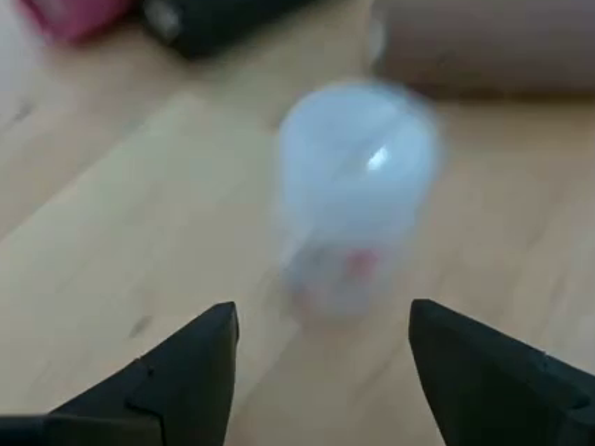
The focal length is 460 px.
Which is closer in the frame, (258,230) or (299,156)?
(299,156)

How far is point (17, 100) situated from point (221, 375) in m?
0.153

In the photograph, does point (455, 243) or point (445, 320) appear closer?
point (445, 320)

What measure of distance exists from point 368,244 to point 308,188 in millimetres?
21

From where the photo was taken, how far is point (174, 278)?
0.141 metres

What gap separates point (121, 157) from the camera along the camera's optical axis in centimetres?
16.5

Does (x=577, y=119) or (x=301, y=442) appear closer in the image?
(x=301, y=442)

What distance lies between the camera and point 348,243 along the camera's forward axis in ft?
0.341

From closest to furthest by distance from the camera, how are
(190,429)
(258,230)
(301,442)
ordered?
(190,429) < (301,442) < (258,230)

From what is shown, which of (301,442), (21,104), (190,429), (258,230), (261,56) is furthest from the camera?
(261,56)

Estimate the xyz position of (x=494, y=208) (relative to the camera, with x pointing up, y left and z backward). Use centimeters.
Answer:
(0.5, -7.1, -16.7)

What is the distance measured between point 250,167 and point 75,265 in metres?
0.068

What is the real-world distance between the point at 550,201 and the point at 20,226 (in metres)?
0.187

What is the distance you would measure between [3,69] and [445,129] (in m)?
0.183

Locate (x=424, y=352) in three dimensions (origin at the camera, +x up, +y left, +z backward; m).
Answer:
(-0.028, -0.027, -0.097)

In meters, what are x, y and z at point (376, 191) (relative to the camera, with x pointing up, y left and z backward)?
(0.007, -0.016, -0.096)

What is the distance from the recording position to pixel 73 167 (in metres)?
0.161

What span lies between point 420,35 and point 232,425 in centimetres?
14.6

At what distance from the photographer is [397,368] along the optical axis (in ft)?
0.434

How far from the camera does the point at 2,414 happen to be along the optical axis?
11.7cm

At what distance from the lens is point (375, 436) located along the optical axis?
0.122m

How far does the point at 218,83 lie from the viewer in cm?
19.0

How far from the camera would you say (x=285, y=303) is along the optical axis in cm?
14.0
